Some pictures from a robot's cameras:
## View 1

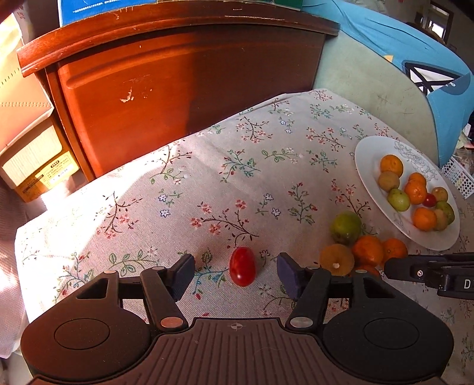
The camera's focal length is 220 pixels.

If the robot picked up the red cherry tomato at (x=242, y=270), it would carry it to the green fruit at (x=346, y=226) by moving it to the right in the frame.
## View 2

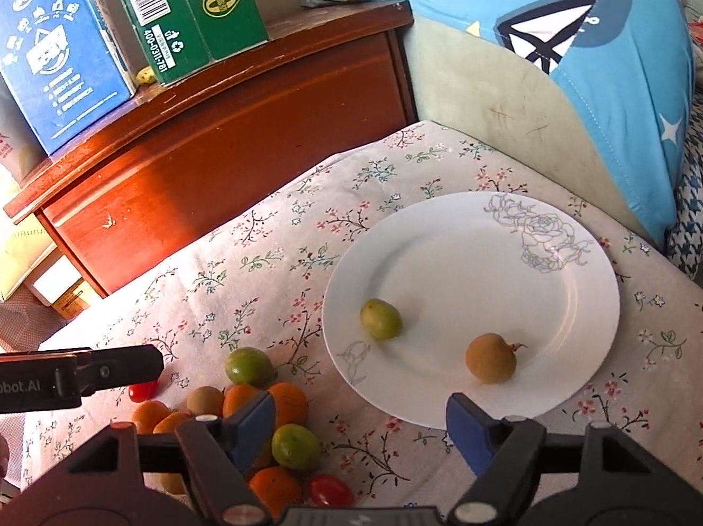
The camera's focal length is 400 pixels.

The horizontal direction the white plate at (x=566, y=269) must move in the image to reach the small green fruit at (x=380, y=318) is left.
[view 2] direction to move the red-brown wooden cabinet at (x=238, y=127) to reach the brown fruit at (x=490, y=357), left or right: right
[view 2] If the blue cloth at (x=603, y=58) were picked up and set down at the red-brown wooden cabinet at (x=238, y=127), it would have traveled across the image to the left.
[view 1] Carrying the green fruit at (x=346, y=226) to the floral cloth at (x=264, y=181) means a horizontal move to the left in the frame.
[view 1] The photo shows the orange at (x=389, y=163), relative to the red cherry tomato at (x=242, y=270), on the right.
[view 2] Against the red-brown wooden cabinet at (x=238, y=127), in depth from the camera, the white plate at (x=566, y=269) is closer.
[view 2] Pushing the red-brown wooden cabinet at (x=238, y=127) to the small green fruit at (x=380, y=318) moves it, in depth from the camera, closer
